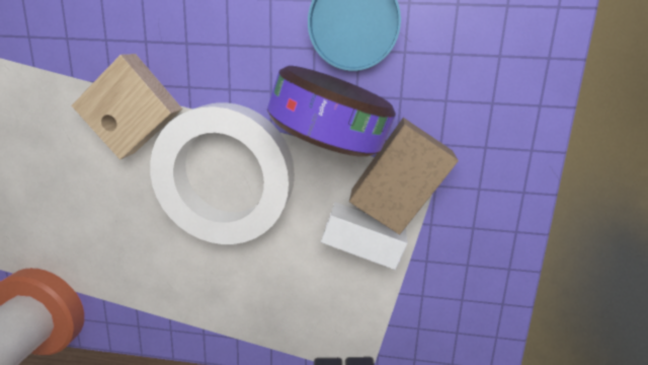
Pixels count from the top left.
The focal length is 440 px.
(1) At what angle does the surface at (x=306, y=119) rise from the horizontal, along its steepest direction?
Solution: About 14 degrees
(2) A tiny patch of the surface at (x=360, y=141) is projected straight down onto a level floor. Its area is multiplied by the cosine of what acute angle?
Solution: About 39 degrees
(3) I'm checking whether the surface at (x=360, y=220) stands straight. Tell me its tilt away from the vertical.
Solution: About 0 degrees
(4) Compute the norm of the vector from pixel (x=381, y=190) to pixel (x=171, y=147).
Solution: About 6.7 in
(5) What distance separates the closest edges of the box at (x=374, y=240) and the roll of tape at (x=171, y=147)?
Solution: About 1.5 in
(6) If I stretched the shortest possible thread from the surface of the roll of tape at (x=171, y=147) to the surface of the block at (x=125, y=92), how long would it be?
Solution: About 0.2 in
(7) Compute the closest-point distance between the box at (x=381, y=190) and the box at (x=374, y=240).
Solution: About 0.2 in
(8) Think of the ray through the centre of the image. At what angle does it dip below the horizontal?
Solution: About 70 degrees
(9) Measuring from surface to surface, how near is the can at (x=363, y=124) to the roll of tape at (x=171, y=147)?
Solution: About 0.8 in
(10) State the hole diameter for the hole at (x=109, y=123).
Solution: About 0.5 in
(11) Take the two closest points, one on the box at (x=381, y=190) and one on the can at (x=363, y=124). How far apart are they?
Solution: About 0.2 in
